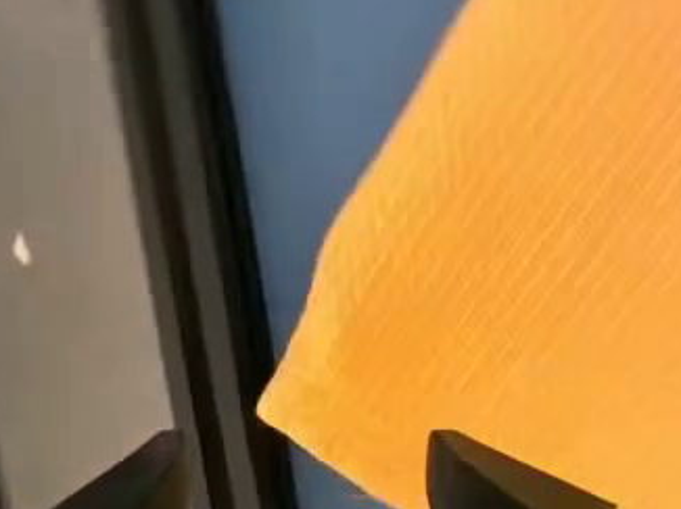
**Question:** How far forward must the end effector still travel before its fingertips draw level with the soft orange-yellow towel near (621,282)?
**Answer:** 2.3 centimetres

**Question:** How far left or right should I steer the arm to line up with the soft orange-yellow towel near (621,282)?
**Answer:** Right 5.5 centimetres

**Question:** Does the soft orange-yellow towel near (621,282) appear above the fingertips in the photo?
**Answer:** Yes

